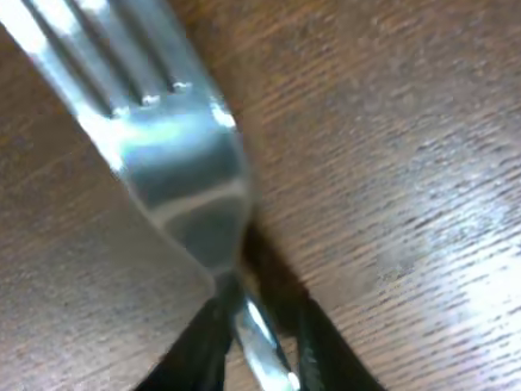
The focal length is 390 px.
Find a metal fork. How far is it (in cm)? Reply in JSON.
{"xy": [84, 13], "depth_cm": 7.2}
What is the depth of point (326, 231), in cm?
8.9
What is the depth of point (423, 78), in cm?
7.7
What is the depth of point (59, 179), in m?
0.086
